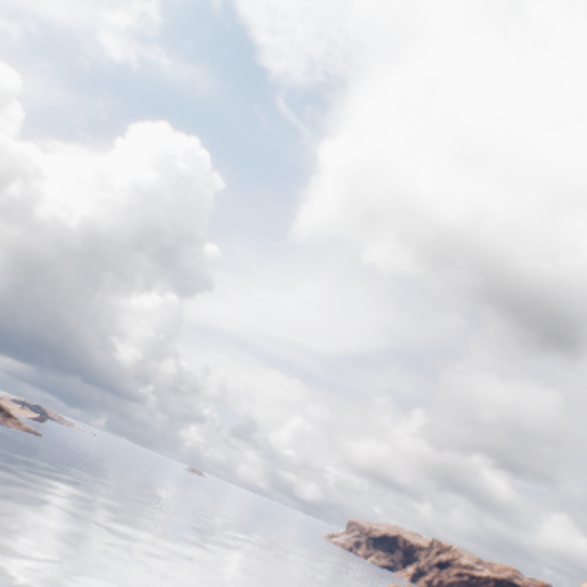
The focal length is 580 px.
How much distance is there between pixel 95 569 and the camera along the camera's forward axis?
4201 cm

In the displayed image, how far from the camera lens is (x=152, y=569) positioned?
50095 millimetres

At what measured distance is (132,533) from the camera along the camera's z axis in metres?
64.1

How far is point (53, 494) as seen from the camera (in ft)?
222

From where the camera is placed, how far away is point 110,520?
218 feet

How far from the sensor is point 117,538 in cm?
5739

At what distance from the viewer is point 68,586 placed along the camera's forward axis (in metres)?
35.4
